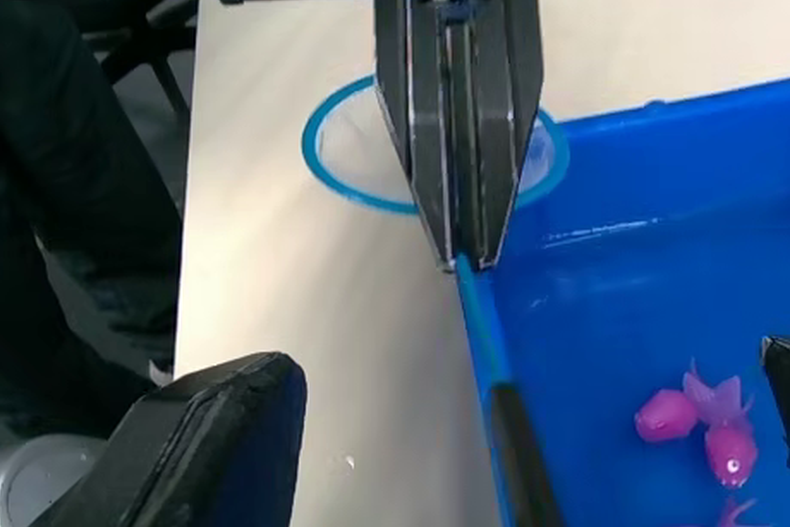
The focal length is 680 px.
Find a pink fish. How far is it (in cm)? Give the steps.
Pixel: (668, 414)
Opposite edges: (636, 416), (696, 416)
Size in the image = 696 - 636 = 60 px
True size ~ 2.2 cm
Depth = focal length * true size / size in the image = 680 * 2.2 / 60 = 24.9 cm
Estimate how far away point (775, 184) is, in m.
0.28
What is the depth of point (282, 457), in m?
0.09
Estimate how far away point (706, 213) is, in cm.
28.7
